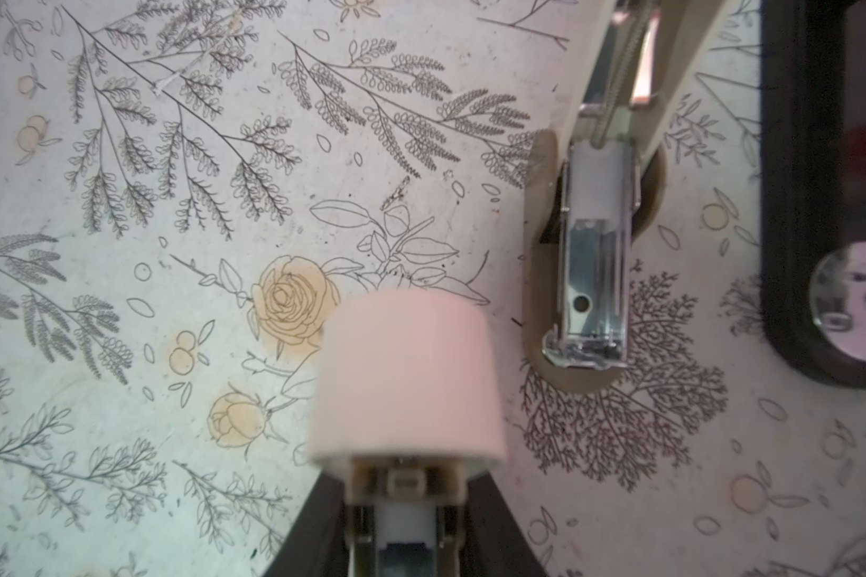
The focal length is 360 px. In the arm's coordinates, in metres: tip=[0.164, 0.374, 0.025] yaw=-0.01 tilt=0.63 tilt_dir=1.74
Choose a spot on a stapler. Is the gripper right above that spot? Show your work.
Stapler: at (643, 25)
Where the gripper would land: (408, 446)
Error right in the image ~ 0.050 m
Error up in the image ~ 0.087 m
Image right, in the arm's axes = (cos(yaw), sin(yaw)) = (cos(-0.01), sin(-0.01)) = (1.000, -0.010)
Image up, in the arm's axes = (-sin(yaw), cos(yaw)) = (0.010, 1.000)
Move = error right * image right + error up * image up = 0.050 * (1.000, -0.010) + 0.087 * (0.010, 1.000) = (0.051, 0.086) m
Target = tip + move = (0.164, 0.374) + (0.051, 0.086) = (0.215, 0.460) m
Length of the move = sqrt(0.051**2 + 0.086**2) = 0.100 m
Lined up (within 0.02 m)? 0.100 >= 0.02, so no
